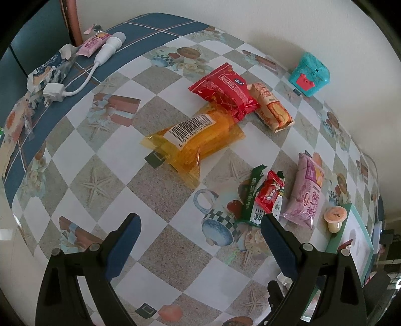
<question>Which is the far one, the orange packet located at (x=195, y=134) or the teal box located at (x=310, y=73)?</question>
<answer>teal box</answer>
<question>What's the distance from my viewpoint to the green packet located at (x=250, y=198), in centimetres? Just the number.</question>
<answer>17.0</answer>
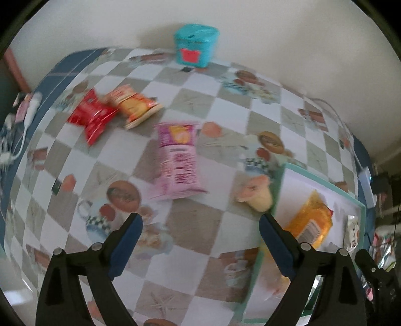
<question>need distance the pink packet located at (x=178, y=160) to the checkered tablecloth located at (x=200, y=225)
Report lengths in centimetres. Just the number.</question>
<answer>8.3</answer>
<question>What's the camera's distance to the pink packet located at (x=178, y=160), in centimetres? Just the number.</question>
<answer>16.7</answer>
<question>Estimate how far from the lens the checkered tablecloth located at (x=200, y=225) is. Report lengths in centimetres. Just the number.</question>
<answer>18.1</answer>
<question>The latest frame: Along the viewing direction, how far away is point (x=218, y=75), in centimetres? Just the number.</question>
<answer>27.8</answer>
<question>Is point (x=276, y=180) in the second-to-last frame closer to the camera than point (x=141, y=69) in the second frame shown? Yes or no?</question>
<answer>Yes.</answer>
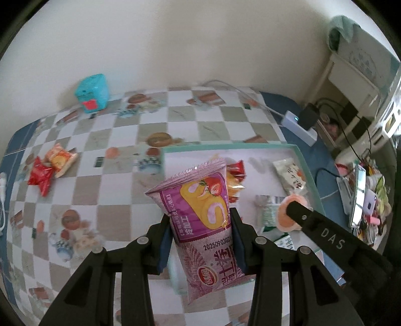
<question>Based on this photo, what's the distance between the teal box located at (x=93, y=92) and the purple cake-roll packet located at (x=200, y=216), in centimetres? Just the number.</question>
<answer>38.8</answer>
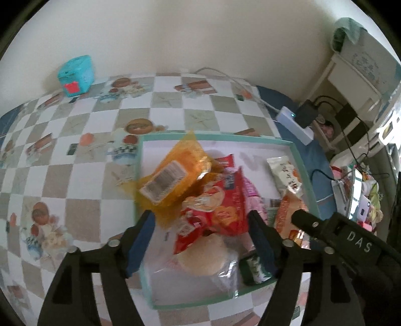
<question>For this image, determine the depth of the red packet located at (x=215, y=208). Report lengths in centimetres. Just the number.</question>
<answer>13.8</answer>
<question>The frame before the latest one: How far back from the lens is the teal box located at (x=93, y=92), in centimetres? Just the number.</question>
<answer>27.3</answer>
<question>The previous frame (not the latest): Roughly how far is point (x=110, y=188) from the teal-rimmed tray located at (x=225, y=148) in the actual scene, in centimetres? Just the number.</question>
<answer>22.0</answer>
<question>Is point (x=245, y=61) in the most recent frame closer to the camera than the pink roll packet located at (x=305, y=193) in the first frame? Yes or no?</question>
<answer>No.</answer>
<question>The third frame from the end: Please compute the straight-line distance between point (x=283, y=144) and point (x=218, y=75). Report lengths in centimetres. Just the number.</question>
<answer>19.3</answer>
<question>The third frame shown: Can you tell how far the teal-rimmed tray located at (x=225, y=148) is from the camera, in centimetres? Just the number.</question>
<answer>27.8</answer>
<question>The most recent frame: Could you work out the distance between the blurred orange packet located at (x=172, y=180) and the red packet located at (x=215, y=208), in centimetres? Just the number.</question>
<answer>5.0</answer>
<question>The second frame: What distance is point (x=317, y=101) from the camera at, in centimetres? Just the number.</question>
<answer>29.0</answer>
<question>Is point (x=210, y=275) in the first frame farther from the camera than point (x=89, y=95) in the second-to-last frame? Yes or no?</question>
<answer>No.</answer>
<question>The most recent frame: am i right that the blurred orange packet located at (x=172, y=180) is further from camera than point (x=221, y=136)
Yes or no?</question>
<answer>No.</answer>
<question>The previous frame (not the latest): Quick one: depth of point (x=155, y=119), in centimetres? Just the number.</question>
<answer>32.6</answer>
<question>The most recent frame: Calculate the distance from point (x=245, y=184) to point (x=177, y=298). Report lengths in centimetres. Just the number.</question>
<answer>16.6</answer>
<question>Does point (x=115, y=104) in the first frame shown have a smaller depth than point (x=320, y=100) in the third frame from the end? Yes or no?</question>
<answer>Yes.</answer>
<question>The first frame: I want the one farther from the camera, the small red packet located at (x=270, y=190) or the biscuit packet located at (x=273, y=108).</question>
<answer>biscuit packet</answer>
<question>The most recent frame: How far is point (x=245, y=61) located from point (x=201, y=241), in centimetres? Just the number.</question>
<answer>45.4</answer>
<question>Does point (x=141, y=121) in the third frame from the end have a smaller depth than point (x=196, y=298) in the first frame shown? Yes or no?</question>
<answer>No.</answer>
